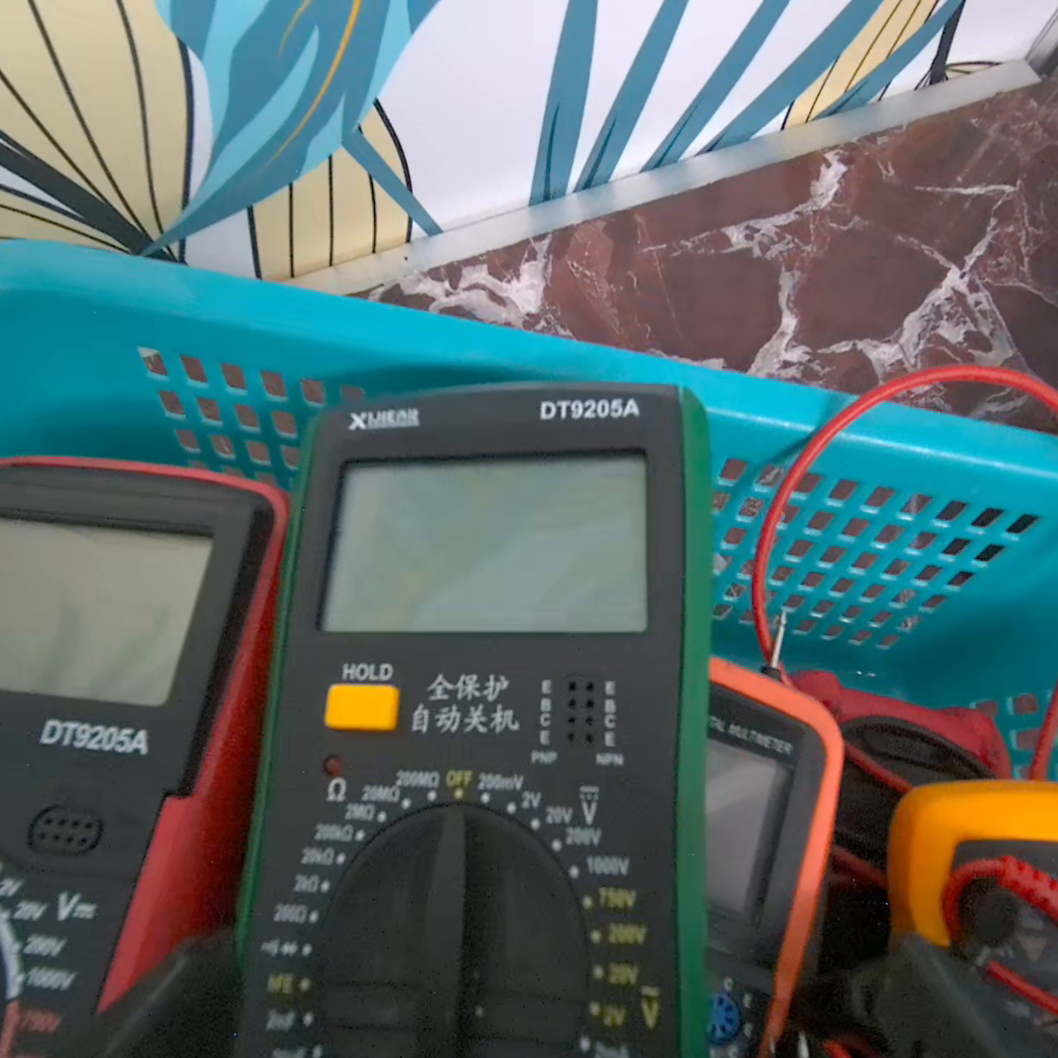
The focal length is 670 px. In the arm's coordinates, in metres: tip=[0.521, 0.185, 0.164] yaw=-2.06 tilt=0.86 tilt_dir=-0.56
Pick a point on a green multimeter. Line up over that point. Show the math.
Green multimeter: pixel (470, 915)
Where the gripper would land: (551, 965)
Offset right in the image ≈ -0.012 m
Offset up in the image ≈ 0.006 m
Image right, in the arm's axes = (cos(yaw), sin(yaw)) = (cos(-2.06), sin(-2.06)) = (-0.470, -0.883)
Image up, in the arm's axes = (-sin(yaw), cos(yaw)) = (0.883, -0.470)
Move = offset right · image right + offset up · image up = -0.012 · (-0.470, -0.883) + 0.006 · (0.883, -0.470) = (0.011, 0.008) m
Target = tip + move = (0.521, 0.185) + (0.011, 0.008) = (0.532, 0.193) m
Distance to move = √(0.011² + 0.008²) = 0.014 m
Lined up already (within 0.02 m)? 0.014 < 0.02, so yes
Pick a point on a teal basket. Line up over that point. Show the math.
Teal basket: pixel (41, 349)
Where the gripper would land: (551, 965)
Offset right in the image ≈ -0.129 m
Offset up in the image ≈ 0.128 m
Image right, in the arm's axes = (cos(yaw), sin(yaw)) = (cos(-2.06), sin(-2.06)) = (-0.470, -0.883)
Image up, in the arm's axes = (-sin(yaw), cos(yaw)) = (0.883, -0.470)
Move = offset right · image right + offset up · image up = -0.129 · (-0.470, -0.883) + 0.128 · (0.883, -0.470) = (0.174, 0.054) m
Target = tip + move = (0.521, 0.185) + (0.174, 0.054) = (0.695, 0.239) m
Distance to move = √(0.174² + 0.054²) = 0.182 m
Lined up already (within 0.02 m)? 0.182 ≥ 0.02, so no
